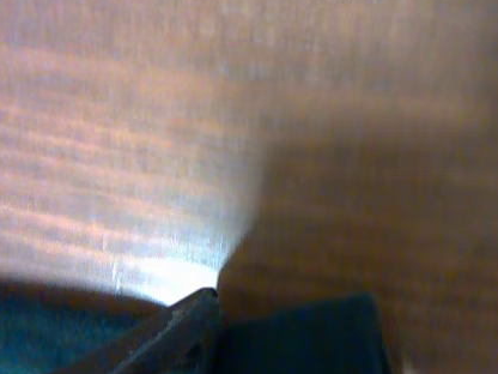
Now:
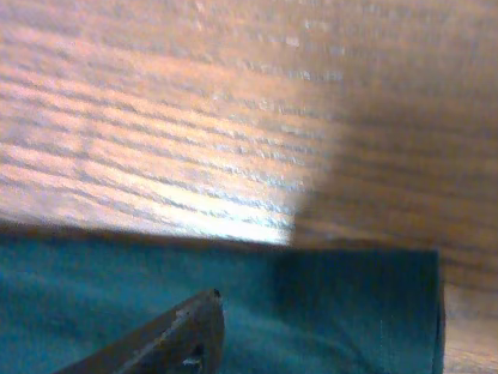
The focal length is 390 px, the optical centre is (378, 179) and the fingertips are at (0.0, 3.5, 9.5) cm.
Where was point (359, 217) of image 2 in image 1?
[298, 247]
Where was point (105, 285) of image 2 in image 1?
out of view
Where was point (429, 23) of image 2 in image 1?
[376, 6]
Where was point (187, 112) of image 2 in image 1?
[73, 120]
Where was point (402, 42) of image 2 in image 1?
[346, 30]
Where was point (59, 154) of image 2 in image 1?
out of view
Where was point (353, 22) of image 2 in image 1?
[286, 5]
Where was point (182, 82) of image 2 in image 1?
[68, 82]
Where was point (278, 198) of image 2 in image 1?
[194, 227]
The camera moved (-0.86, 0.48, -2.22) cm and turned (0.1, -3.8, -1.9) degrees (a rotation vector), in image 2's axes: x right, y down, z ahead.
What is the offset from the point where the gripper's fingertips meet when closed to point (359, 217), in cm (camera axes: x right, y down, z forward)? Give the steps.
Match in image 1: (298, 247)
Lens distortion: small
Without the rotation = (298, 247) rotated by (-0.1, 3.8, 1.9) degrees = (322, 245)
Disparity in x = 322 - 359 = -37 px
Pixels from centre = 322 - 378 = -56 px
Depth = (focal length · move right - pixels from centre · move ahead) / disparity = (390 · (-0.86) - (-56) · (-2.22)) / (-37) = (-335.4 - 124.32) / (-37) = -459.72 / (-37) = 12.4 cm
Right of the camera = (x - centre x) · depth / focal length = (359 - 378) · 12.4 / 390 = -0.6 cm
Down from the camera = (y - centre y) · depth / focal length = (217 - 179) · 12.4 / 390 = 1.2 cm
Offset = (right, down, depth) - fingertips = (-0.6, 1.2, 12.4) - (0.0, 3.5, 9.5) = (-0.6, -2.3, 2.9) cm
Between the fingers? no
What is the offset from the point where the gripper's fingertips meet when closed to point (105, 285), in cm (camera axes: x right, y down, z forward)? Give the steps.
Match in image 1: out of view, so can't triangulate
Depth by eye ≈ 12.8 cm
Right of the camera = (x - centre x) · depth / focal length = (105 - 378) · 12.8 / 390 = -9.0 cm
Down from the camera = (y - centre y) · depth / focal length = (285 - 179) · 12.8 / 390 = 3.5 cm
Offset = (right, down, depth) - fingertips = (-9.0, 3.5, 12.8) - (0.0, 3.5, 9.5) = (-9.0, 0.0, 3.3) cm
Between the fingers? no
